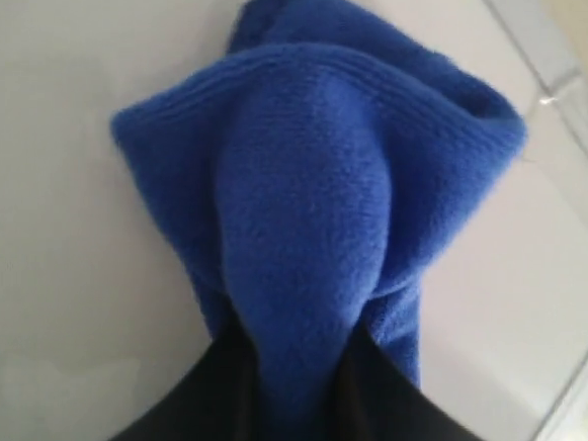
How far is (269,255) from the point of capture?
3.42 inches

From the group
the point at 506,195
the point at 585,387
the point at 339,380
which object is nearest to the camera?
the point at 339,380

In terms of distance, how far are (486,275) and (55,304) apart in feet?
0.41

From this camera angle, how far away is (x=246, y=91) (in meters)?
0.09

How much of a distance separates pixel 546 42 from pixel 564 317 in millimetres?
95

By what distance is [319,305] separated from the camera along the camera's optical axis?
3.40 inches

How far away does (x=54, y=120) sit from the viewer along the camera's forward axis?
0.10 m

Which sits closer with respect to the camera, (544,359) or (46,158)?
(46,158)

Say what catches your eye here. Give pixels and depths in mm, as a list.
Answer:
- blue cloth (318,210): 88 mm
- whiteboard (54,313): 108 mm

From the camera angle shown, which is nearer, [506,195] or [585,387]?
[506,195]

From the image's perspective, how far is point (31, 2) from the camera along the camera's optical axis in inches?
3.73

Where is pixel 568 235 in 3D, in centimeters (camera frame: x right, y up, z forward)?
(9.5, -0.5, 17.4)

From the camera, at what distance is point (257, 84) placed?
92 mm

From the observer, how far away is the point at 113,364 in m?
0.12

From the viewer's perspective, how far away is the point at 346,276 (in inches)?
3.45

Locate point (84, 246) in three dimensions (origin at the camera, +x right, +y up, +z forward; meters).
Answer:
(-0.045, -0.005, 0.108)

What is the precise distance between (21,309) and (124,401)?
0.106 ft

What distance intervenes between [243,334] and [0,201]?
0.06 metres
